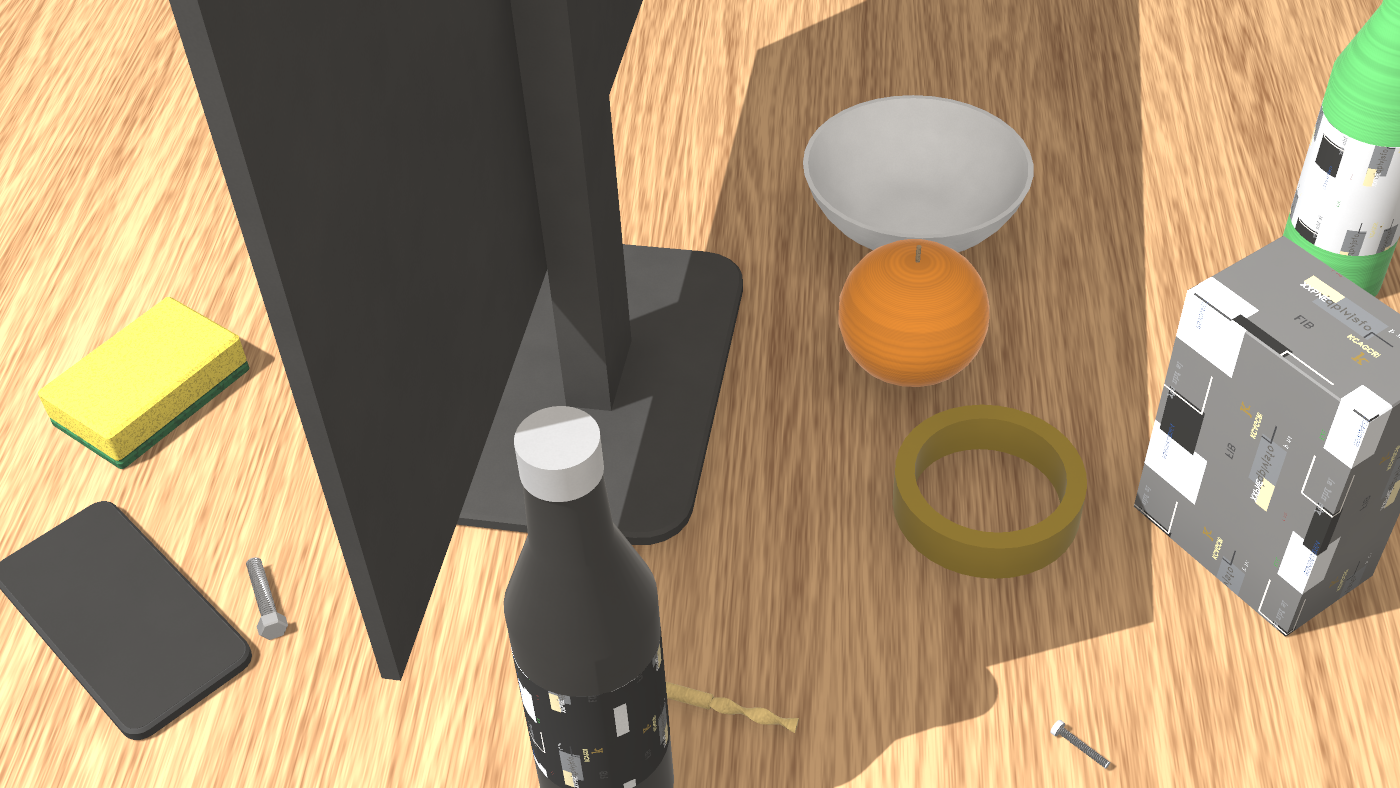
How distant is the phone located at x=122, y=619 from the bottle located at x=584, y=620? Around 30.7 centimeters.
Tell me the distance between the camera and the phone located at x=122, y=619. Around 78.8 centimeters.
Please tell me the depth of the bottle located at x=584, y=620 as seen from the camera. Around 59.8 centimeters.
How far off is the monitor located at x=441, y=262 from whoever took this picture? Around 63.9 centimeters.
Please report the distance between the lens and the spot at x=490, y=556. Around 81.8 centimeters.
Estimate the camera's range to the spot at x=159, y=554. Around 81.6 centimeters.
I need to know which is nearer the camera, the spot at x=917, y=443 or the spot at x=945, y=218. The spot at x=917, y=443.
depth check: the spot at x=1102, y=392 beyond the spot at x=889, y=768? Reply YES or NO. YES.
